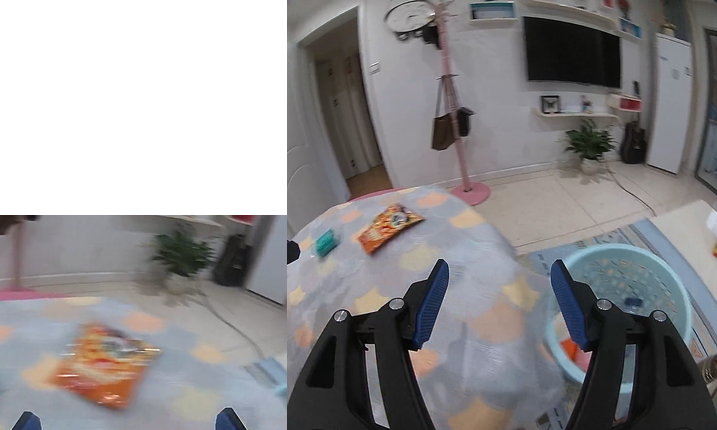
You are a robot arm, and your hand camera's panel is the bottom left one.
the orange snack bag at (104, 367) width across (inches):
3.0
